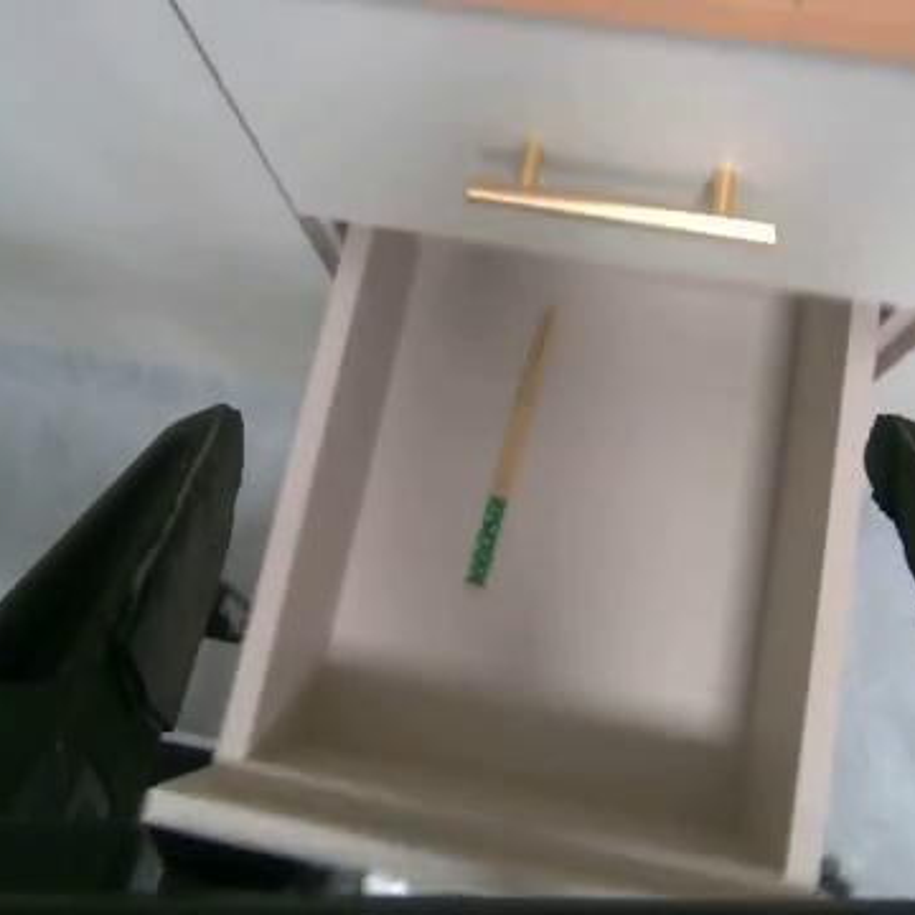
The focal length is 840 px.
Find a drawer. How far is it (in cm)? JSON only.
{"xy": [545, 733], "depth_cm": 63.0}
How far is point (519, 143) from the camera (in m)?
0.373
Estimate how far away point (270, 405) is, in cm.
105.0
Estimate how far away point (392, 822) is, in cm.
46.8
